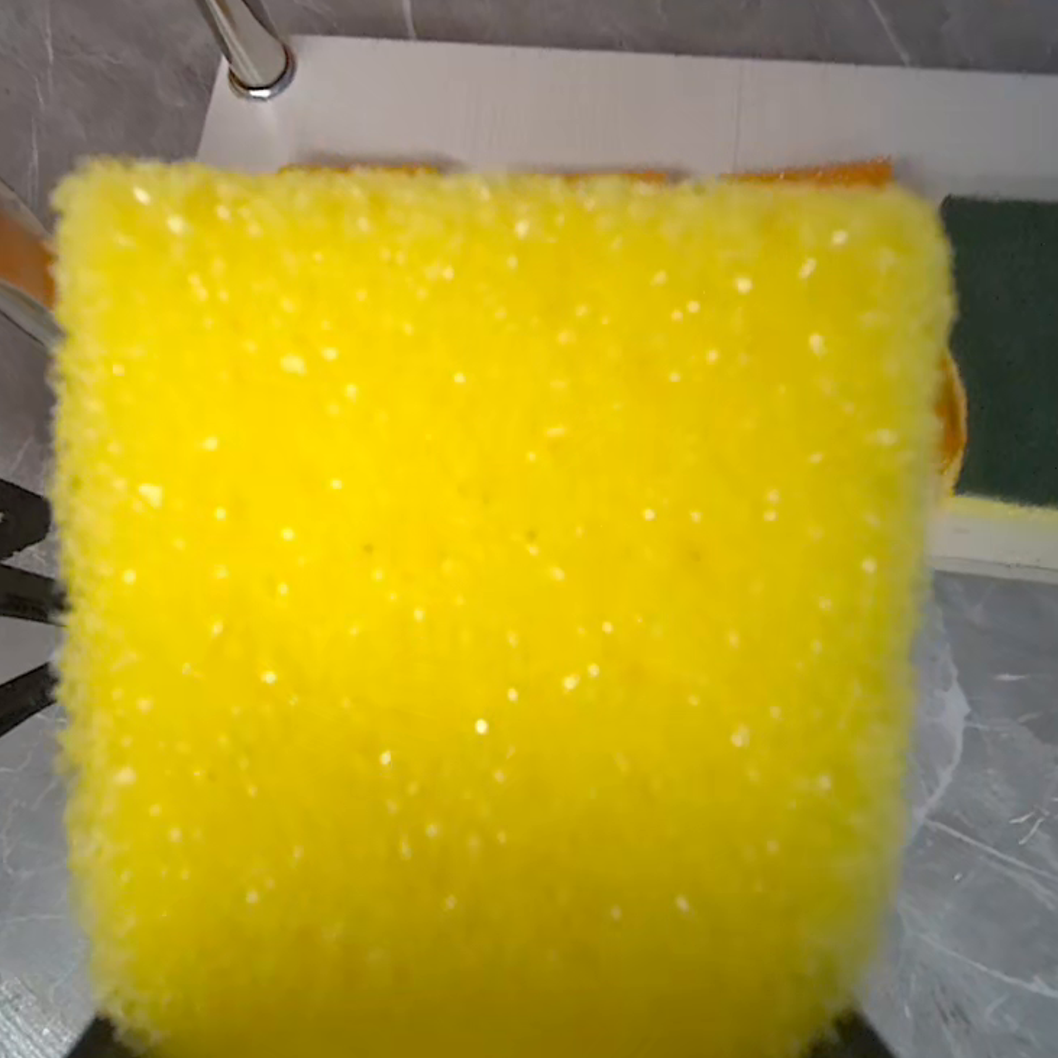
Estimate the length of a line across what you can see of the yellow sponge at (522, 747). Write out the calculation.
Real size ≈ 6.9 cm
Opposite edges: (62, 744), (908, 750)
Size in the image = √((908 - 62)² + (750 - 744)²) = 846 px
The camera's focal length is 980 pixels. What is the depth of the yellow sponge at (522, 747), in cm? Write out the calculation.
Distance = focal length × real size / size in the image = 980 × 6.9 / 846 = 8.0 cm
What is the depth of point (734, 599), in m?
0.076
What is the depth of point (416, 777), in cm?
7.8
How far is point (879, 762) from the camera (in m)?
0.079
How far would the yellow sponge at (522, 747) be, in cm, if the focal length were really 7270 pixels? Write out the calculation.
Distance = focal length × real size / size in the image = 7270 × 6.9 / 846 = 59.3 cm
